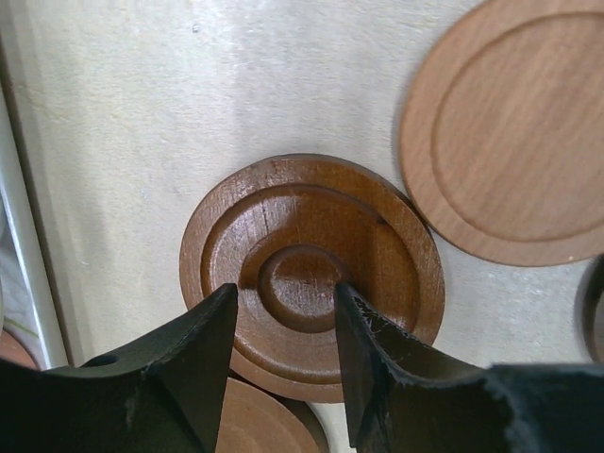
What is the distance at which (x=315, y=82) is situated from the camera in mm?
130

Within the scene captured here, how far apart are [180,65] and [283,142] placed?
0.049 metres

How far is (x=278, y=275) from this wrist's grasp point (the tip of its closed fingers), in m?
0.007

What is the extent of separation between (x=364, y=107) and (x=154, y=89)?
8.2 centimetres

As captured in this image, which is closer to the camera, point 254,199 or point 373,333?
point 373,333

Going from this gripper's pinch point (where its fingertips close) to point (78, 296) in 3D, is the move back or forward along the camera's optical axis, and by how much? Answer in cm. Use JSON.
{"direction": "forward", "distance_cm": 4.0}

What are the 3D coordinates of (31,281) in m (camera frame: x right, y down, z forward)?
(-0.136, 0.026, 0.180)

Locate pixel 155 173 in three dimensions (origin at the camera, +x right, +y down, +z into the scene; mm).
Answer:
(-64, -24, 155)

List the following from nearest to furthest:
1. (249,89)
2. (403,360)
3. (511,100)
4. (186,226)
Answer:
(403,360) < (511,100) < (249,89) < (186,226)

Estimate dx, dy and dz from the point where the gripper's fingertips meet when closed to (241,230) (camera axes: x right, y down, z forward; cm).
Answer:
(-1.8, -2.4, -0.4)

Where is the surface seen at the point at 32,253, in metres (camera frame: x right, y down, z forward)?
(-0.133, 0.012, 0.176)

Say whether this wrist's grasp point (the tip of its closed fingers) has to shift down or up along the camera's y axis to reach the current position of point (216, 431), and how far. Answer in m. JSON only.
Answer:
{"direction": "down", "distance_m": 0.035}

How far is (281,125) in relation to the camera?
0.138 meters

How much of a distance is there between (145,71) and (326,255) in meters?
0.100

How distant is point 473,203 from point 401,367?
0.268 feet

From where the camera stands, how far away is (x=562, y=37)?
0.354 feet

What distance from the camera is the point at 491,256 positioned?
5.23 inches

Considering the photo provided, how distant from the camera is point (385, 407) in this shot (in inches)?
2.38

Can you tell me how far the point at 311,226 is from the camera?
0.138 metres

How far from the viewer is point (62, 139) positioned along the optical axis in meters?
0.159

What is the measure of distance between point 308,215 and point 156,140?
71 mm

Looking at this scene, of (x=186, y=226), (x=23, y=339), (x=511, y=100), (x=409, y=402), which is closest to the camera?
(x=409, y=402)

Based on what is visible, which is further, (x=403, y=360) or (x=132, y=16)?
(x=132, y=16)

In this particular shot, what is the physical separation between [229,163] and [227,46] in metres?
0.043

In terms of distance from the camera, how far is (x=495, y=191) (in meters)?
0.125

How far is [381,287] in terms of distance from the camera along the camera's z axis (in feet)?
0.465

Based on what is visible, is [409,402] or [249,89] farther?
[249,89]
